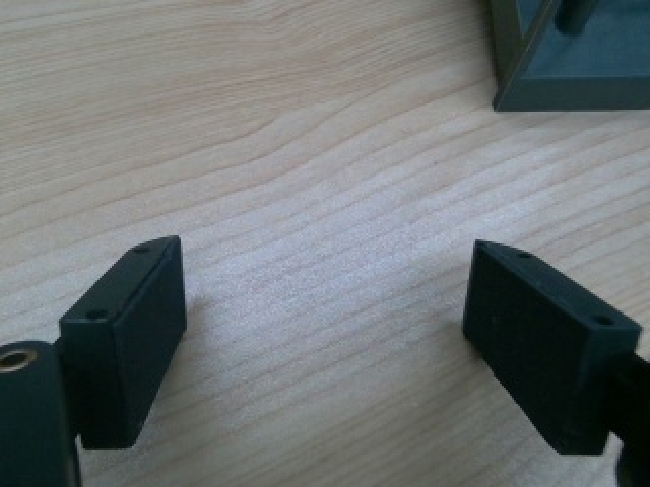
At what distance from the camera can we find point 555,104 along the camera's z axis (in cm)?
15.0

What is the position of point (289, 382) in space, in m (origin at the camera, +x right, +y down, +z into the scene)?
(-0.009, 0.034, 0.106)

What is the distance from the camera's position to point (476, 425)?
0.348 feet

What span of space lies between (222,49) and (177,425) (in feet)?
0.41

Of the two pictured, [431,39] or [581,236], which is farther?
[431,39]

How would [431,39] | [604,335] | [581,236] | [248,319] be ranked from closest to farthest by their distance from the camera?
[604,335] < [248,319] < [581,236] < [431,39]

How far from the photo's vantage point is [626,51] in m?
0.15

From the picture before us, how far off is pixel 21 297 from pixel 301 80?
0.11m

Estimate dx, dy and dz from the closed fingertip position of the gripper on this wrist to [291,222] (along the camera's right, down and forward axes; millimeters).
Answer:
(-9, -14, 12)

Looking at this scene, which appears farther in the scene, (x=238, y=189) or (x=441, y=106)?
(x=441, y=106)

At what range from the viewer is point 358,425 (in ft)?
0.34

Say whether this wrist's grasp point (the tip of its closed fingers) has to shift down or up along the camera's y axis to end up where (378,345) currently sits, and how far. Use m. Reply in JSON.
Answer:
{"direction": "down", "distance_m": 0.018}

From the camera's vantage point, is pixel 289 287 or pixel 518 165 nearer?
pixel 289 287

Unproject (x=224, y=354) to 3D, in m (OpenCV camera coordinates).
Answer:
(-0.025, 0.027, 0.107)

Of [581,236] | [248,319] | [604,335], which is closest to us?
[604,335]

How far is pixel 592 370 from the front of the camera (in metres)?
0.07

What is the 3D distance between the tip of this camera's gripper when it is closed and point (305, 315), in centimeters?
1.2

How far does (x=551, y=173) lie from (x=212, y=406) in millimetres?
121

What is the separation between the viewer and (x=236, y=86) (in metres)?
0.15

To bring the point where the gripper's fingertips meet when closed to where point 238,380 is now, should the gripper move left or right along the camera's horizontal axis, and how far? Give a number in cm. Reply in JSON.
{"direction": "left", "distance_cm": 2.0}

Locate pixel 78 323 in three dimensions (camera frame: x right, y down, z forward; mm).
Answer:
(-35, 12, 60)

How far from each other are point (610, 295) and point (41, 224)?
0.518ft

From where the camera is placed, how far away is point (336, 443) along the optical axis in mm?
101

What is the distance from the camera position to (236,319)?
0.367 ft

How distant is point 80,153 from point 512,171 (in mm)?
134

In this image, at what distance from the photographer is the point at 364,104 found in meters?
0.15

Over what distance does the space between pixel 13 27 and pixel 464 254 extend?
177 millimetres
